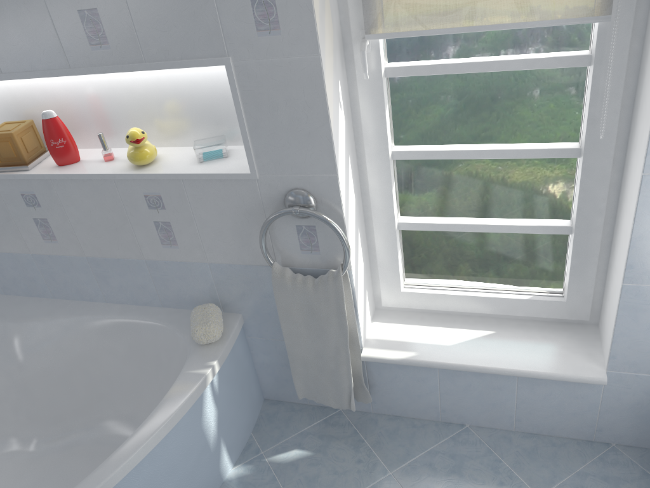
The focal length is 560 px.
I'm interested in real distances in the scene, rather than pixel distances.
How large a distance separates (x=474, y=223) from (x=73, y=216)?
136 centimetres

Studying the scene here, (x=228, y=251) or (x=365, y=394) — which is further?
(x=365, y=394)

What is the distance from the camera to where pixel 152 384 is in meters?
2.11

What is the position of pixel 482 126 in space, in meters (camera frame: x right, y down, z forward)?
(0.45, -0.33, 1.60)

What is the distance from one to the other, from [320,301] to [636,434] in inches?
43.8

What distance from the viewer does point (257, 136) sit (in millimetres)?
1582

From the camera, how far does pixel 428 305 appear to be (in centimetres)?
200

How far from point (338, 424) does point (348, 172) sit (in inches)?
38.6

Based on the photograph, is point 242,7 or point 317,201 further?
point 317,201

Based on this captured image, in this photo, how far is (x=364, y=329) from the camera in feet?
6.40

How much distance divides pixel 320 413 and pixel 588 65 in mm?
1484

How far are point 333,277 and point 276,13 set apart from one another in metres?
0.76

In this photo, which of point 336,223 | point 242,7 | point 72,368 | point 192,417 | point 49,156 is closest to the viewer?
point 242,7

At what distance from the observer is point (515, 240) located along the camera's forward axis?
5.82ft

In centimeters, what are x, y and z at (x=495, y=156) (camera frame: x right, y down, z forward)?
(49, -25, 163)

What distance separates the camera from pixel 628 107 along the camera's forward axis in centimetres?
147

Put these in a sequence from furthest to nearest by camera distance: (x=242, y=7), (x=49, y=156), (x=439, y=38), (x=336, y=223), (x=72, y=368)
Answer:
(x=72, y=368) → (x=49, y=156) → (x=336, y=223) → (x=439, y=38) → (x=242, y=7)

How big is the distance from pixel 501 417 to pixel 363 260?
73 cm

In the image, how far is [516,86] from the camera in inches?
59.5

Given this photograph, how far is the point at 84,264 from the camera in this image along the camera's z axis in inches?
82.4

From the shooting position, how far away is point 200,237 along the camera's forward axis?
6.08 ft

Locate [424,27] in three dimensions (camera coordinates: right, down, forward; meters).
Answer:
(0.26, -0.56, 1.46)
